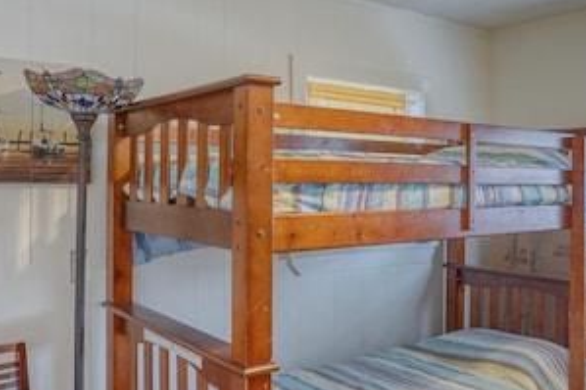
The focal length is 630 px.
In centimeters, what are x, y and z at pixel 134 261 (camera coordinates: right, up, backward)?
(-61, -26, -259)

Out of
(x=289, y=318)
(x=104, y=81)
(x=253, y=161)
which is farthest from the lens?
(x=289, y=318)

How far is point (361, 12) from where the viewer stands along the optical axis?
3.51 m

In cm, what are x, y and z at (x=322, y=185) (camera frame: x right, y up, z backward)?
(9, 3, -187)

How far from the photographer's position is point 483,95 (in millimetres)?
4093

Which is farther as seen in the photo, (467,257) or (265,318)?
(467,257)

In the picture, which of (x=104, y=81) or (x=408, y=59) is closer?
(x=104, y=81)

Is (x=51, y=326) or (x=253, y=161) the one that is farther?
(x=51, y=326)

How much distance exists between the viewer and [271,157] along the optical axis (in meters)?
1.70

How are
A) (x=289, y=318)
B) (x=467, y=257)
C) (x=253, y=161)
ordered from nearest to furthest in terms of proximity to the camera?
(x=253, y=161) → (x=289, y=318) → (x=467, y=257)

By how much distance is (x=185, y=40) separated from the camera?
9.67 ft

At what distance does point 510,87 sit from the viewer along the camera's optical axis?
13.1 ft

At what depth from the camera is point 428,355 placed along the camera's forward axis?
310cm

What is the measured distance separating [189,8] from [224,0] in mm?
187

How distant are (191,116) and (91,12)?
1030 mm

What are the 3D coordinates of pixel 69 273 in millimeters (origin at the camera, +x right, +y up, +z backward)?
(-894, -316, -2705)

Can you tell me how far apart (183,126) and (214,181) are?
0.24 metres

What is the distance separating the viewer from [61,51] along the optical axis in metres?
2.66

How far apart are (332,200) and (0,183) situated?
1.40 meters

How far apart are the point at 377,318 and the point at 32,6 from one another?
7.51 feet

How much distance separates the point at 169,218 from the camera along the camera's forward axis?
2.13 metres

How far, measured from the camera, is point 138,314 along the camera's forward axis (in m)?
2.36

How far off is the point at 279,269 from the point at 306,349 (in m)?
0.46
